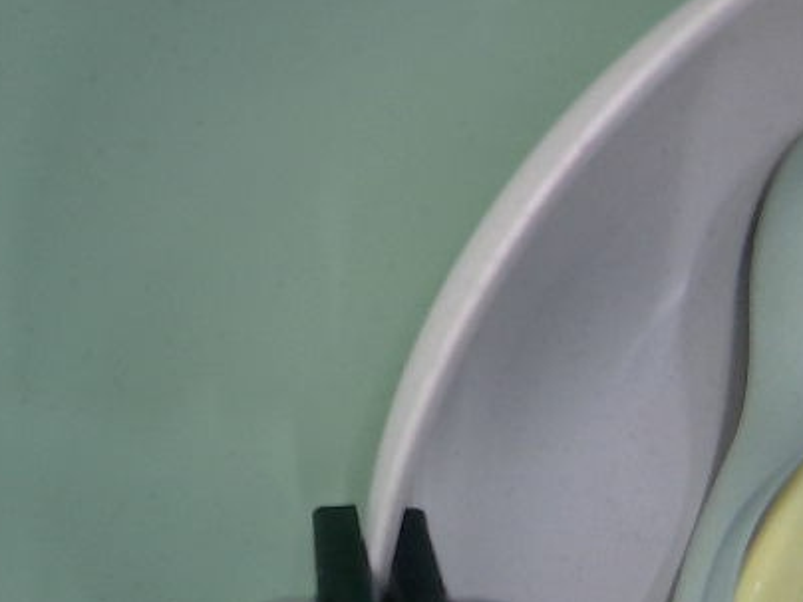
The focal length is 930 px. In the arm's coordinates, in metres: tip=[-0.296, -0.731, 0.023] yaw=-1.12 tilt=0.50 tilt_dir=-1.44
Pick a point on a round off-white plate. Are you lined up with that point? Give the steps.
Round off-white plate: pixel (559, 424)
Going straight down, the gripper lands at: (317, 511)
Offset right in the picture: about 0.042 m
Offset up in the picture: about 0.016 m
Picture right, in the arm's axes = (cos(yaw), sin(yaw)) = (cos(-1.12), sin(-1.12)) = (0.436, -0.900)
Picture up, in the arm's axes = (-sin(yaw), cos(yaw)) = (0.900, 0.436)
Move = offset right * picture right + offset up * picture up = 0.042 * (0.436, -0.900) + 0.016 * (0.900, 0.436) = (0.033, -0.031) m
Goal = tip + move = (-0.296, -0.731) + (0.033, -0.031) = (-0.263, -0.762) m
Distance to move = sqrt(0.033^2 + (-0.031)^2) = 0.045 m
Lined up (within 0.02 m)? 0.045 >= 0.02, so no
